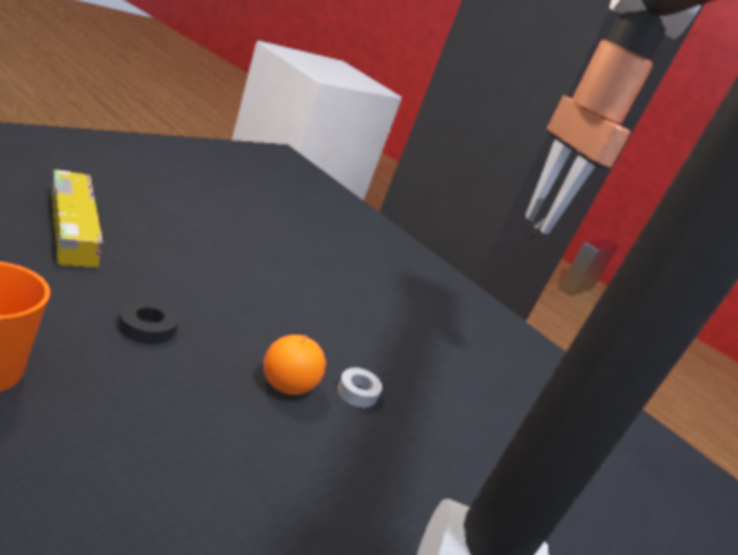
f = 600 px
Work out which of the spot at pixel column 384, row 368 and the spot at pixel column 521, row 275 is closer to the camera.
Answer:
The spot at pixel column 384, row 368.
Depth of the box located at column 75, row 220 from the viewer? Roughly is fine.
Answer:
0.84 m.
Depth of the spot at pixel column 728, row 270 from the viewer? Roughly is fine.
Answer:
0.29 m.
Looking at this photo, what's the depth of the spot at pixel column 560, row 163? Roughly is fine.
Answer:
0.78 m.
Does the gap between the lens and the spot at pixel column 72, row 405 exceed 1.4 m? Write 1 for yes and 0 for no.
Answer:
0
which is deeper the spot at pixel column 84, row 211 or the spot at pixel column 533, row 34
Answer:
The spot at pixel column 533, row 34.
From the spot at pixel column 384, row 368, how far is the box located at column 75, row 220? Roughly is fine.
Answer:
0.45 m.
